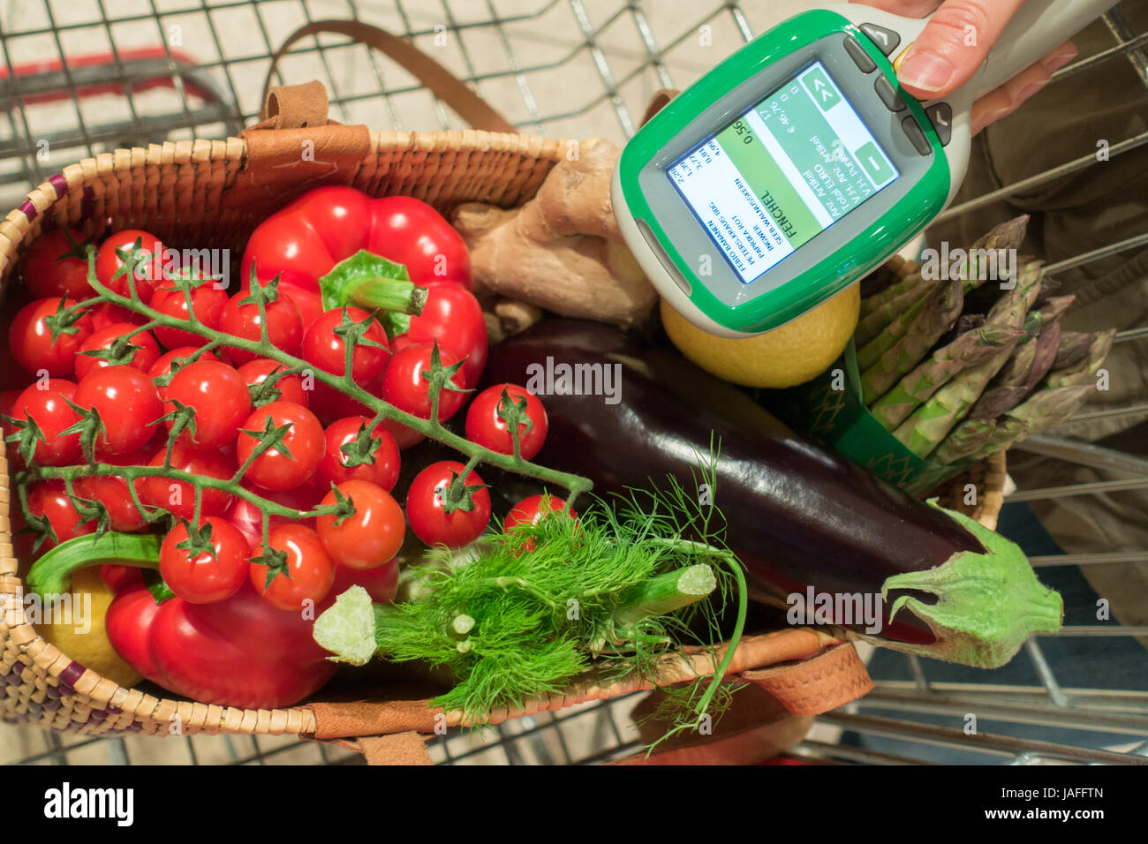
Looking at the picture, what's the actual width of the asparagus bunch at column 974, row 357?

Looks like 8.4 cm.

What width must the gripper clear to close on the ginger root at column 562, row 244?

Maybe 7.5 cm.

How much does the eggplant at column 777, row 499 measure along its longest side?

24.2 cm, roughly.

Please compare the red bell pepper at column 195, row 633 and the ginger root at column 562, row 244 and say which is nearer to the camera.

The red bell pepper is the nearer one.

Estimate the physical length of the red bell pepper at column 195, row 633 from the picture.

Probably 11.3 cm.

